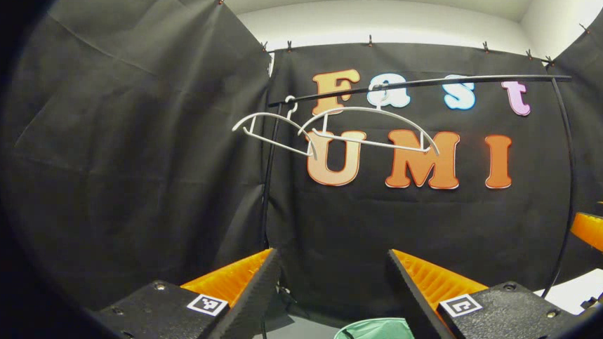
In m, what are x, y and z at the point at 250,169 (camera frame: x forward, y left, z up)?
(1.246, 0.290, -0.004)

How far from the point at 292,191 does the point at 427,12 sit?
2.407m

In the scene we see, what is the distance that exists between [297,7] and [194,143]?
2.180 meters

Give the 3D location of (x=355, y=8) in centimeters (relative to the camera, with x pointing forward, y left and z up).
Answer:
(174.0, -49.9, 192.8)

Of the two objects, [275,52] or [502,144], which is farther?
[275,52]

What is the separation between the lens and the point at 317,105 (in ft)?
3.997

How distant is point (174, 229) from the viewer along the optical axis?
0.758 m

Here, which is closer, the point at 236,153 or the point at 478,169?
the point at 478,169

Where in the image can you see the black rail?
(450,81)

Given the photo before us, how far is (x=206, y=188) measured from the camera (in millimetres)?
948

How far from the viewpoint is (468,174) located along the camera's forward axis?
2.780 feet

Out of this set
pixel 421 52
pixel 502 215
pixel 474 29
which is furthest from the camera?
pixel 474 29

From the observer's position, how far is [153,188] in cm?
68.9

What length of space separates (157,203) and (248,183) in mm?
579

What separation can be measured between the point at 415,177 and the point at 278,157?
0.742 metres

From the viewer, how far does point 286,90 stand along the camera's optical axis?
52.17 inches

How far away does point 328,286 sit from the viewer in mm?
1046

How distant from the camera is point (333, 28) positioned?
1.802 m
